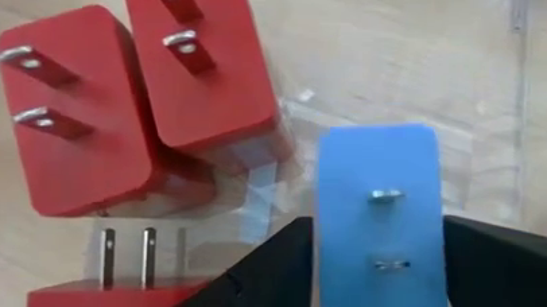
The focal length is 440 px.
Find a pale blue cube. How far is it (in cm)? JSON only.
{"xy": [377, 230], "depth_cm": 9.0}
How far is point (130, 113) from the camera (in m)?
0.097
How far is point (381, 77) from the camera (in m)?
0.162
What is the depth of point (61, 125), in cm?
9.0
